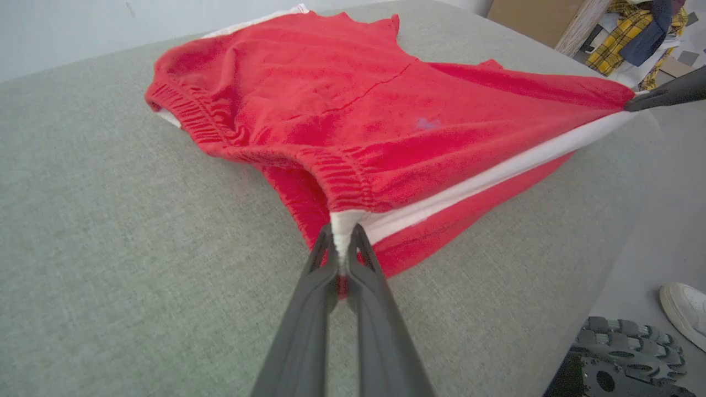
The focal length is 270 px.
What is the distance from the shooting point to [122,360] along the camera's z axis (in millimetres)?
115

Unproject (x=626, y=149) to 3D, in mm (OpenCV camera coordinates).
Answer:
(296, -44, 279)

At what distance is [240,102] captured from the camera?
204mm

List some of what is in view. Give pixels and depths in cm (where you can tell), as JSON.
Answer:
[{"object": "garment", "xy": [358, 99], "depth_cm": 22.4}, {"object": "white shoe", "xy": [686, 311]}, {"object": "crinkly waistband", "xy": [192, 119], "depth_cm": 18.1}]

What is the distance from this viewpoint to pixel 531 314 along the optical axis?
15.8 cm

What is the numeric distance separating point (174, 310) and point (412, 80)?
25.0cm

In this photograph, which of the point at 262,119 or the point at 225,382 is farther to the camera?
the point at 262,119

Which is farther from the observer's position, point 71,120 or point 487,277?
point 71,120

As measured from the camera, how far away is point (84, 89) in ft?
0.747

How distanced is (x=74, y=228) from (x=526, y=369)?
0.837 ft

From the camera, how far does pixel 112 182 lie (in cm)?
16.2

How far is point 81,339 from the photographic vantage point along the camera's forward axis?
0.382ft

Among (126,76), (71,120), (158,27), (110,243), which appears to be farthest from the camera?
(158,27)

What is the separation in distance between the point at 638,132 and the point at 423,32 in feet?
0.953

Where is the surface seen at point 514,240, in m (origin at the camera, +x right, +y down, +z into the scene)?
(0.114, 0.035, 0.188)

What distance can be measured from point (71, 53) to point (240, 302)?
499mm

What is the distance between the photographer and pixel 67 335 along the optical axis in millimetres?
116

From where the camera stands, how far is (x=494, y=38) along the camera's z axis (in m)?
0.397
